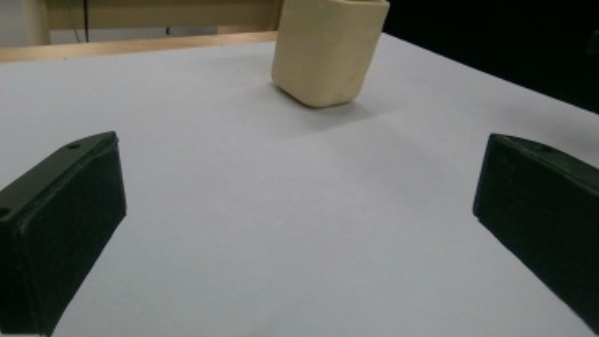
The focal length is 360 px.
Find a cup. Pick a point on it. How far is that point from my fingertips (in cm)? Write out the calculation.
Where the fingertips would meet: pixel (293, 147), depth ≈ 11.2 cm
Cup: pixel (329, 43), depth ≈ 32.9 cm
Forward = object depth - fingertip depth = 32.9 - 11.2 = 21.7 cm
Right of the fingertips ≈ 5.3 cm
Down from the fingertips ≈ -9.2 cm
Straight-line distance = √(forward² + right² + down²) = √(21.7² + 5.3² + (-9.2)²) = 24.2 cm
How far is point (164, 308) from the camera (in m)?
0.169
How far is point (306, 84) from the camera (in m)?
0.360
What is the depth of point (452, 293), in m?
0.205
